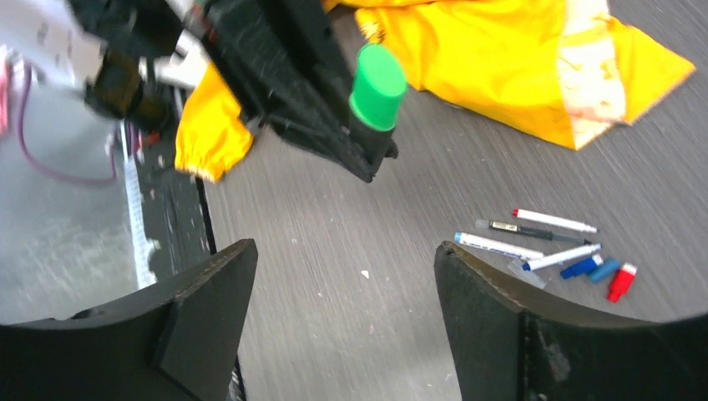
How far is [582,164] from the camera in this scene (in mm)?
406

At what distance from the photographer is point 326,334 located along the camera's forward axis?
1.408 ft

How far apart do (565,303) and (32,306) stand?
73.0 cm

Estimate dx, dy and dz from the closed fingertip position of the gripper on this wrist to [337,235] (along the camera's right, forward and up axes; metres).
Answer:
(-0.012, 0.311, -0.020)

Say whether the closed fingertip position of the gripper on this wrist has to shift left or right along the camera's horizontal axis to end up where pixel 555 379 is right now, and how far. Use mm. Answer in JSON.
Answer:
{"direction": "right", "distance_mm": 40}

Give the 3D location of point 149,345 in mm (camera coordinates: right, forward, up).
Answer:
(-41, 73, -29)

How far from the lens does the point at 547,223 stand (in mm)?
397

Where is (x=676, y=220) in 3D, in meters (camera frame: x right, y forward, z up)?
(0.336, 0.367, -0.016)

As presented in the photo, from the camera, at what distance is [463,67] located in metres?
0.418

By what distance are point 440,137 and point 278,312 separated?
302 millimetres

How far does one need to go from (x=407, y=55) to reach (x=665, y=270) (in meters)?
0.377

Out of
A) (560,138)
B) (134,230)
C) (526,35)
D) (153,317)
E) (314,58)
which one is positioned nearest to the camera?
(153,317)

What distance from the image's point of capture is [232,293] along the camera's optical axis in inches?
4.91

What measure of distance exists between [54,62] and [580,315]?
0.563 m

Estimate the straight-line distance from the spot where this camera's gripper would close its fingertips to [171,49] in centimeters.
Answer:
23.6

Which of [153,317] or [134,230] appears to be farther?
[134,230]

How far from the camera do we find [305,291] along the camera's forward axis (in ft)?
1.479

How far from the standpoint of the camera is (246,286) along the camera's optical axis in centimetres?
14.3

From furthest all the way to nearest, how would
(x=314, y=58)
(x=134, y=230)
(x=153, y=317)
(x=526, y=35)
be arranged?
(x=134, y=230), (x=526, y=35), (x=314, y=58), (x=153, y=317)

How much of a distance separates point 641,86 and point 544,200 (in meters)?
0.168

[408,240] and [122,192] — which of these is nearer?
[408,240]

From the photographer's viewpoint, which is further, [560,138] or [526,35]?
[526,35]

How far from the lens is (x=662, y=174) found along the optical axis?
0.382 meters

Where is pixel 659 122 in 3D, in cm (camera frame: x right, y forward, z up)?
(34.5, 39.6, 9.2)

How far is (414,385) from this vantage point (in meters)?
0.390

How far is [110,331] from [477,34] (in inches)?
18.98

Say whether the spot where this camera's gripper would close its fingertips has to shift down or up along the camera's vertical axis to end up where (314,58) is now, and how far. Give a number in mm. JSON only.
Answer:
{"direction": "up", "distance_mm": 101}
